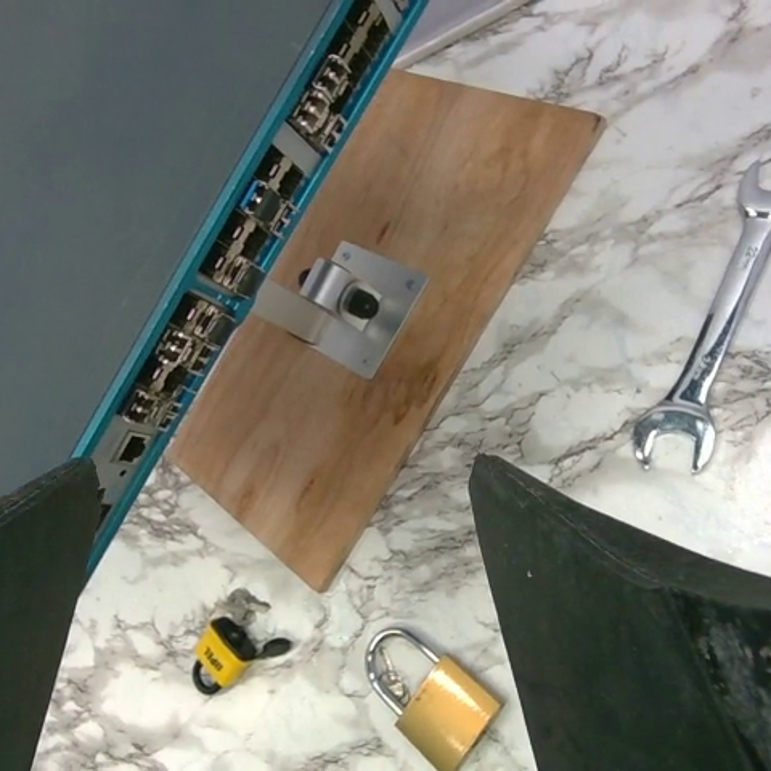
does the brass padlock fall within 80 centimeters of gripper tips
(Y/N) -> Y
